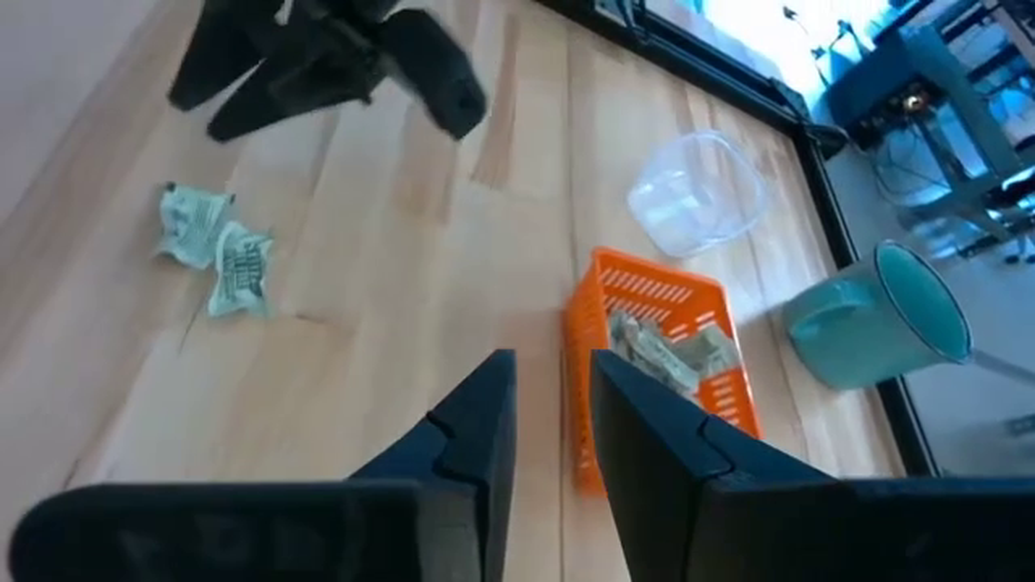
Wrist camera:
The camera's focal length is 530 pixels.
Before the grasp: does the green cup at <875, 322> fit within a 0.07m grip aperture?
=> Nope
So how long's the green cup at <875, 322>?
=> About 0.135m
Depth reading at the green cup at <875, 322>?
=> About 0.408m
